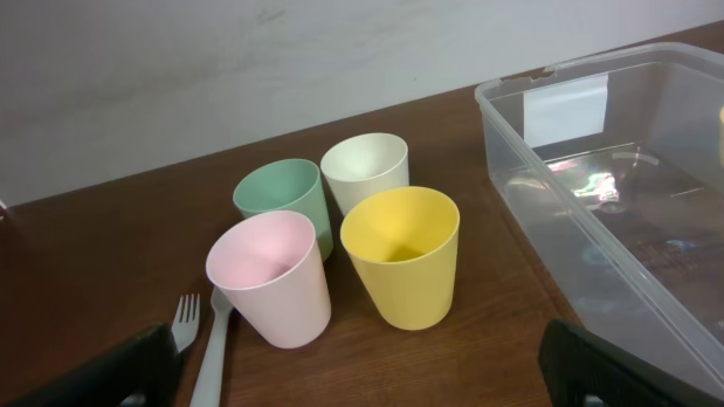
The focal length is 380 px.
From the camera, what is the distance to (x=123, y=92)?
57.2 centimetres

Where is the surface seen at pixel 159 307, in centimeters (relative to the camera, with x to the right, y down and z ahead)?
(-19.4, 9.9, 36.2)

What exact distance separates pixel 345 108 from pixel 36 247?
1.566ft

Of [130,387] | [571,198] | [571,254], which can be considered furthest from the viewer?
[571,254]

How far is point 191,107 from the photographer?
59.1cm

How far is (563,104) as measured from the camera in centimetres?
36.4

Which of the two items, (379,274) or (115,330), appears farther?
(115,330)

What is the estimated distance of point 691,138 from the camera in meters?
0.335

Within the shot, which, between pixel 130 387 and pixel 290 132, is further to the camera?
pixel 290 132

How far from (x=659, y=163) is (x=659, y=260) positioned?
0.444 ft

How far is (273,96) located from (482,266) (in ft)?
1.404

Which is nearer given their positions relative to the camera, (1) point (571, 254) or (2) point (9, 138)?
(1) point (571, 254)

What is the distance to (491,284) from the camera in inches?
11.65

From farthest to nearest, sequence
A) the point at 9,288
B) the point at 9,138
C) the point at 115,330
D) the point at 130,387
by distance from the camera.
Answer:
the point at 9,138
the point at 9,288
the point at 115,330
the point at 130,387

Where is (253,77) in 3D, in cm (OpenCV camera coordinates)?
(-16.5, -19.0, 57.7)

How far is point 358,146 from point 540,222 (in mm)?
171

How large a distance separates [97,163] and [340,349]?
571mm

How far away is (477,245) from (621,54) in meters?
0.220

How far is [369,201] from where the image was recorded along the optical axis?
27.5cm

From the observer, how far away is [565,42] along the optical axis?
590mm

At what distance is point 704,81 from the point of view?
32.6 centimetres

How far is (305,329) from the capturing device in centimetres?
27.8

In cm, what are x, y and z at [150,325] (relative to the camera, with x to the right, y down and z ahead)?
(-19.4, 11.2, 34.5)
